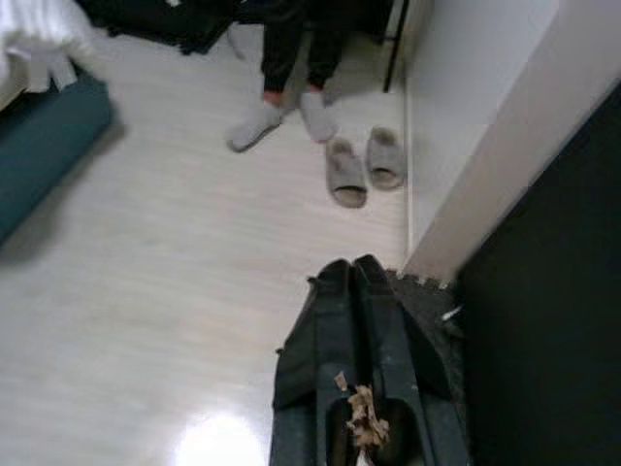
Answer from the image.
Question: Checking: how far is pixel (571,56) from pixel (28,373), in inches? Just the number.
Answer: 42.4

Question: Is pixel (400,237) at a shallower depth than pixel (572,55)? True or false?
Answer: false

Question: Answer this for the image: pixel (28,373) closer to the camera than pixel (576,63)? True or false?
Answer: false

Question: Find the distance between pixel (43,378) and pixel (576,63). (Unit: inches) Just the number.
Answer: 41.7

